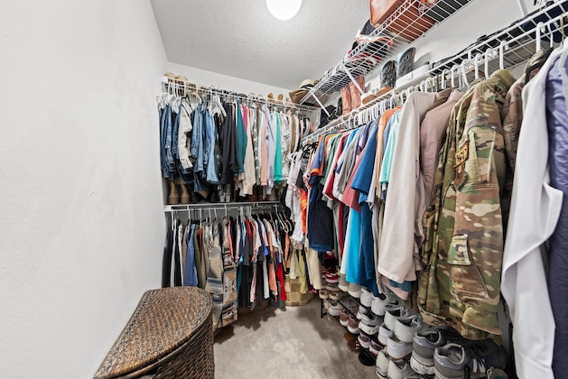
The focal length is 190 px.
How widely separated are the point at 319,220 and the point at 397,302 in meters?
0.73

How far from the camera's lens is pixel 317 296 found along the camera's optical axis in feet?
6.73

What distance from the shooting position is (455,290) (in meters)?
0.54

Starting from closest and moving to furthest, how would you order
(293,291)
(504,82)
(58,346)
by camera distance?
(58,346) < (504,82) < (293,291)

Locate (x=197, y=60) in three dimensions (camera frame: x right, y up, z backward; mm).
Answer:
(-832, 1246, -1809)

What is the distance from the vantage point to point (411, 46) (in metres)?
1.31

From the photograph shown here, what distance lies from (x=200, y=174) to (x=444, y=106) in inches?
62.3

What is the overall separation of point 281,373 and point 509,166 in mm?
1601

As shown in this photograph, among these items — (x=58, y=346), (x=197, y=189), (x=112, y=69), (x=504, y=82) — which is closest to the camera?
(x=58, y=346)

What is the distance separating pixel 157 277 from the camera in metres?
1.20

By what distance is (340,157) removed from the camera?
1045 millimetres

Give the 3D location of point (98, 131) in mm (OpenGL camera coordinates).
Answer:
(-598, 188, -612)

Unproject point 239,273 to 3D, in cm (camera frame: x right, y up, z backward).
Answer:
(-39, -76, -167)

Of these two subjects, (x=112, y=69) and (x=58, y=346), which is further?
(x=112, y=69)

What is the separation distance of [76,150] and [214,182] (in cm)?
101

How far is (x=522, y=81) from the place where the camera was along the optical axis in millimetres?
538

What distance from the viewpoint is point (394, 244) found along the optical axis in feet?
2.28

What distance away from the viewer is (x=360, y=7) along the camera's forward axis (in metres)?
1.30

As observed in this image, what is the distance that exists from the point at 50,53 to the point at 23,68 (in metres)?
0.10

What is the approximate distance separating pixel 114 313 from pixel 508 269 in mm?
1197

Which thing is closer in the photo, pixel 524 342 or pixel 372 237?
pixel 524 342

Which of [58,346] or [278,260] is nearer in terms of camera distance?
[58,346]

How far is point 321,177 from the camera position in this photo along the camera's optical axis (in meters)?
1.24
